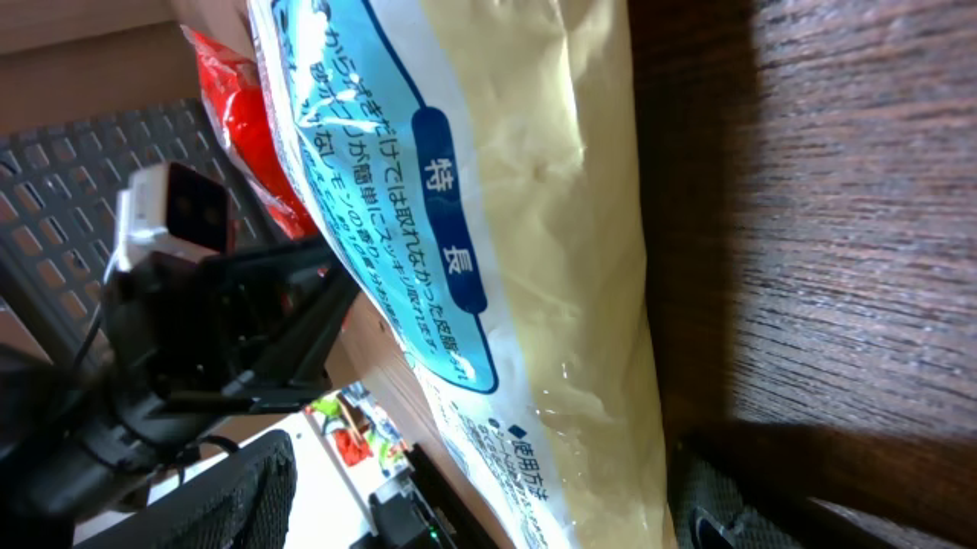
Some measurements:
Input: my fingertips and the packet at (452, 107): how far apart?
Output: Around 2.6 inches
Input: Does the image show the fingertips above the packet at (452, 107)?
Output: No
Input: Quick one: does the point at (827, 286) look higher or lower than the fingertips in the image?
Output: Higher
